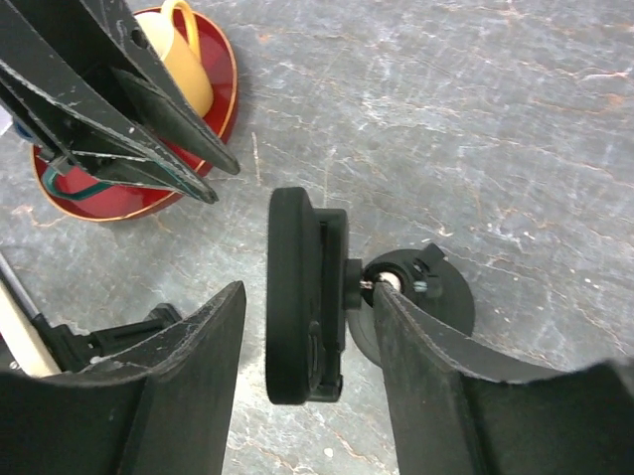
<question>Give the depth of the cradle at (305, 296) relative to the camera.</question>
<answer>5.1 in</answer>
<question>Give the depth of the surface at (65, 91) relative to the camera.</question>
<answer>6.8 in</answer>
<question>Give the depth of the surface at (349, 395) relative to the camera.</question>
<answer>13.8 in</answer>
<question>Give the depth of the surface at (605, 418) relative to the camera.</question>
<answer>1.5 in</answer>
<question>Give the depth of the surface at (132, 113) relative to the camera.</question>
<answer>9.1 in</answer>
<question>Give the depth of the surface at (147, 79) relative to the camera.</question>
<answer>7.8 in</answer>
